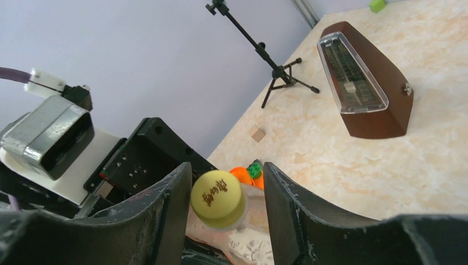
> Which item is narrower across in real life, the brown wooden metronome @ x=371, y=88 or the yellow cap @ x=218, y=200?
the yellow cap
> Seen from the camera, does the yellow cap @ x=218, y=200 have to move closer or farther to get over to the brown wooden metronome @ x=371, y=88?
farther
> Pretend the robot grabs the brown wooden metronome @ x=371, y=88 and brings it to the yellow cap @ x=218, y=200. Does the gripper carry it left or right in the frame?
left
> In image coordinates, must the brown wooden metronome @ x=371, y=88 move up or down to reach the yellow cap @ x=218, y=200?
down
